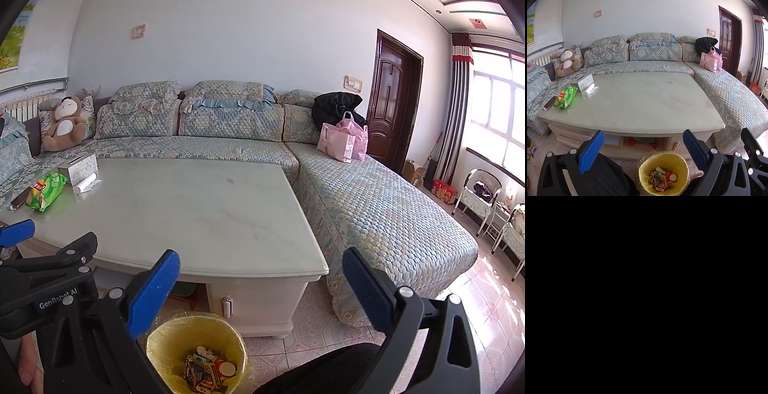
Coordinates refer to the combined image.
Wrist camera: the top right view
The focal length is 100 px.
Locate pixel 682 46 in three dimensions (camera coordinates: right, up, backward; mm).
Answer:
(653, 944, -1551)

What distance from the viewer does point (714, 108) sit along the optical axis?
489 millimetres

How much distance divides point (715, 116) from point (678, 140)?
9.64 inches

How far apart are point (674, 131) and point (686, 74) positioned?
70.3 cm

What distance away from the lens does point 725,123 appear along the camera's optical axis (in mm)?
556

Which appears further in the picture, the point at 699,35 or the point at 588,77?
the point at 699,35

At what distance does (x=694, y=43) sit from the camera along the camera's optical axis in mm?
1544

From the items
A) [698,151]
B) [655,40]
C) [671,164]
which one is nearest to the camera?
[698,151]

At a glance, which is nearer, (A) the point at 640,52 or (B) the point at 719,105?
(B) the point at 719,105

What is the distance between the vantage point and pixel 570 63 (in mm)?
1355

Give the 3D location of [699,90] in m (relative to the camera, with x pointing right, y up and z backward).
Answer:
(0.387, 0.058, -0.655)

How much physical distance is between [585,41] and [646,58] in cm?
160.4

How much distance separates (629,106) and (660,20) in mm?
1974

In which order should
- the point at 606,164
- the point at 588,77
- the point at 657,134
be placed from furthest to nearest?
the point at 588,77
the point at 657,134
the point at 606,164

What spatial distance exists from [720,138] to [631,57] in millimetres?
1700

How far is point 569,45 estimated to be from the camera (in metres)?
1.72

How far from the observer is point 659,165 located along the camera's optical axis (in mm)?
534

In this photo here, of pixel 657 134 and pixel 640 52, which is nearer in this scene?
pixel 657 134

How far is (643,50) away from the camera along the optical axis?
156.3cm

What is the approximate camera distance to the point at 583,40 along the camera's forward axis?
171.3 centimetres

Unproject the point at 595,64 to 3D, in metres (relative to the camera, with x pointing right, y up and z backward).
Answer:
(-1.000, 0.657, -1.634)

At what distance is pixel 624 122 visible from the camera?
1.396 ft

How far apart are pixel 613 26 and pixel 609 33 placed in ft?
0.63
